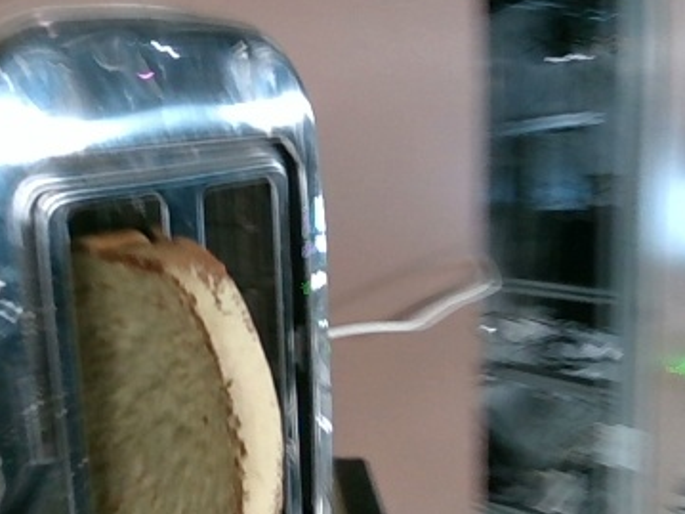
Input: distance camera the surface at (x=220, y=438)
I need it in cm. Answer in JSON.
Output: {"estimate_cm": 20.6}
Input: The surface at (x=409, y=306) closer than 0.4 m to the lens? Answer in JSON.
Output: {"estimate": false}
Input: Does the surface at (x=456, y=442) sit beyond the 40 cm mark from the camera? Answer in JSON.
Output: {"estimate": true}
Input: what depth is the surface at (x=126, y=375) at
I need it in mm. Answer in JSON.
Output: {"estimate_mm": 218}
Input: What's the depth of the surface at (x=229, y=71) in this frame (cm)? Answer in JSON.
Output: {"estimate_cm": 24.4}
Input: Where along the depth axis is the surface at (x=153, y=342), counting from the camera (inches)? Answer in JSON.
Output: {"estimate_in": 8.3}
